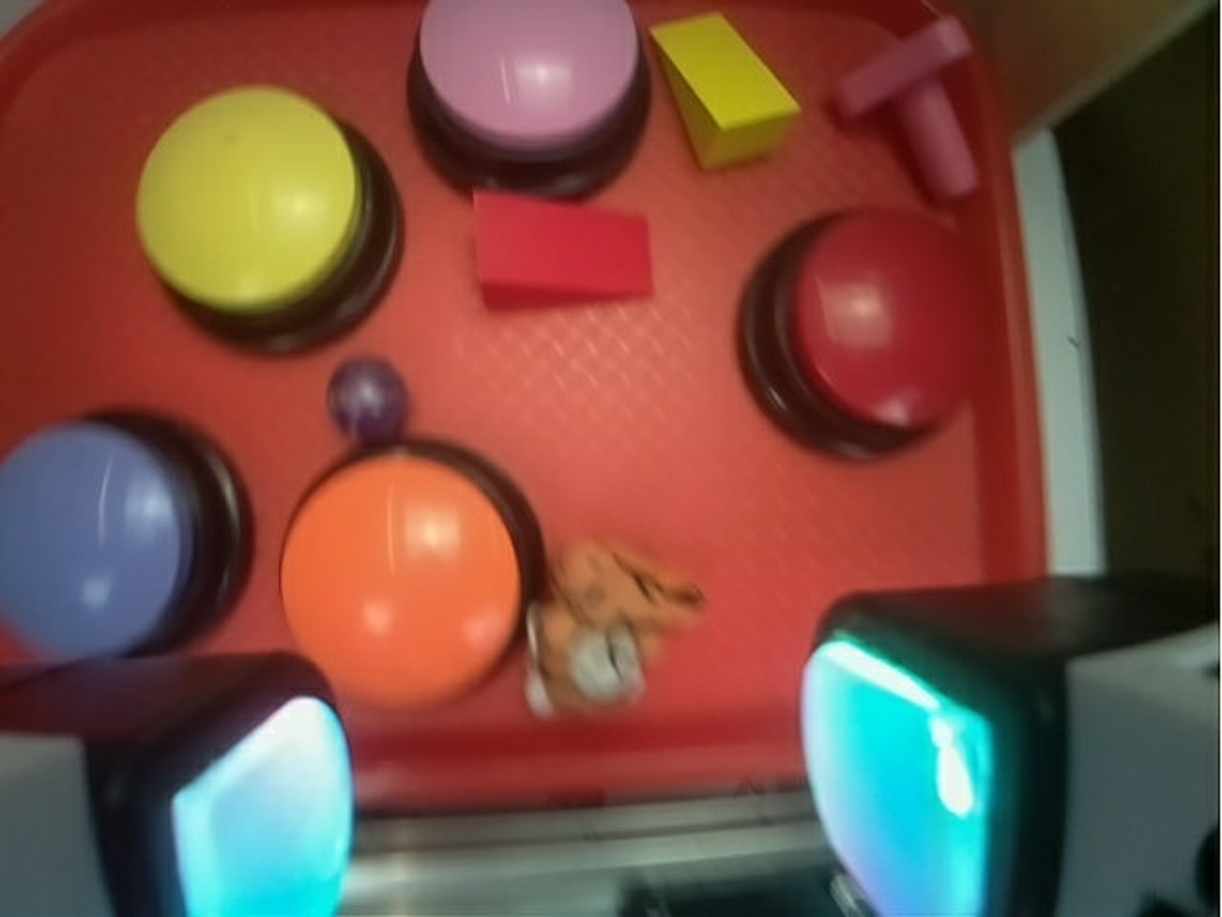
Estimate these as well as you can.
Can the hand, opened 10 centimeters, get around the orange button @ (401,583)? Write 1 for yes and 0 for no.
1
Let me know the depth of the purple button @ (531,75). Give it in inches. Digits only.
7.8
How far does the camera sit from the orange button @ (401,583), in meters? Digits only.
0.183
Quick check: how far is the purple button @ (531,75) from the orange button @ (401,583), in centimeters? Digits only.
16.4
